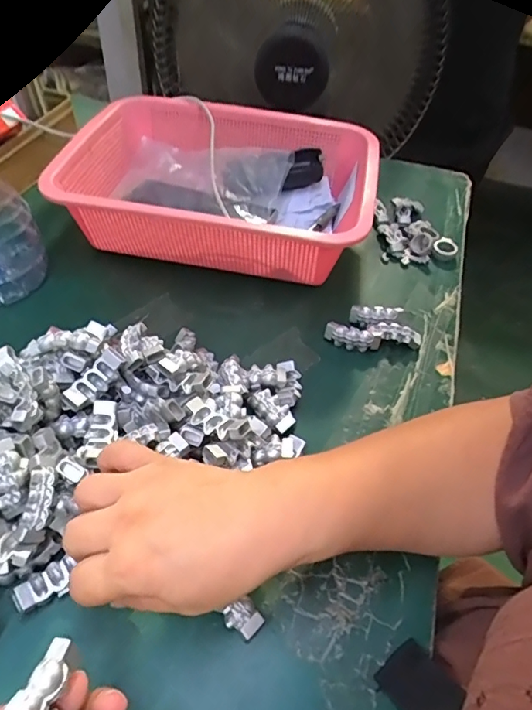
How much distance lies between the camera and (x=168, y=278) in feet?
1.57

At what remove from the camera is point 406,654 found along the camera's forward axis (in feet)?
0.91

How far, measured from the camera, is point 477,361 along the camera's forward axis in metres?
1.48

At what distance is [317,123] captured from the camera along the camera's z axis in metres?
0.54

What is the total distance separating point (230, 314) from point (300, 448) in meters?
0.16

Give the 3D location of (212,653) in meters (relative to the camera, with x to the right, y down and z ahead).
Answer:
(-0.030, 0.169, 0.272)

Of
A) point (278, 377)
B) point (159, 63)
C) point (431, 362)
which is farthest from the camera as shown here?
point (159, 63)

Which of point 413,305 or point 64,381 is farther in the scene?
point 413,305

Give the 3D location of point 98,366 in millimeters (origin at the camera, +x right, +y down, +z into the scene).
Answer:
(-118, 8, 339)

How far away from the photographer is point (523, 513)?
0.874 feet

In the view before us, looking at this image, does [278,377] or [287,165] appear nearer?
[278,377]

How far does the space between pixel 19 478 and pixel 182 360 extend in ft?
0.42

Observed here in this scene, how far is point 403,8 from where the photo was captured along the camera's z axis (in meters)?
0.59

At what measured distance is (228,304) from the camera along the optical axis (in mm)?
460

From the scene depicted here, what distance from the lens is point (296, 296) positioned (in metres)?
0.48

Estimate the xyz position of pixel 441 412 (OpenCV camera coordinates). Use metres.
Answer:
(0.117, 0.038, 0.320)

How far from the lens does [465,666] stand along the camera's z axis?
275 mm

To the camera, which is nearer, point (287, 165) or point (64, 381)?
point (64, 381)

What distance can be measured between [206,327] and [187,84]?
0.41 meters

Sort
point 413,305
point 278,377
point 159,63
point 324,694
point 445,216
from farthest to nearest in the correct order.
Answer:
point 159,63 → point 445,216 → point 413,305 → point 278,377 → point 324,694

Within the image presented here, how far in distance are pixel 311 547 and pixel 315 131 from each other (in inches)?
17.86

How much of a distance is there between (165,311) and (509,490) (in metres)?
0.31

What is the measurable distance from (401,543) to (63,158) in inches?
17.30
